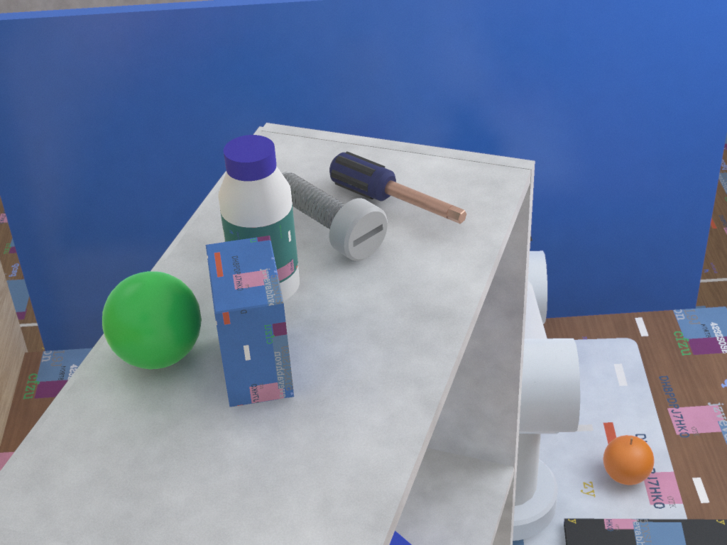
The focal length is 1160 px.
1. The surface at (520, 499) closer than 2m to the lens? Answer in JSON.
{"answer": true}
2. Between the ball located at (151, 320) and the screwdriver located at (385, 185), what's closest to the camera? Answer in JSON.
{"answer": "ball"}
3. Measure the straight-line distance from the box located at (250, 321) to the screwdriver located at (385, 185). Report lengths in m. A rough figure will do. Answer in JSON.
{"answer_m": 0.2}
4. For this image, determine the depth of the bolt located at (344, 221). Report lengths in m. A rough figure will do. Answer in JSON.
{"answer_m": 0.7}
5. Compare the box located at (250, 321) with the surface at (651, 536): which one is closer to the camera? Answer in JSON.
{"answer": "box located at (250, 321)"}
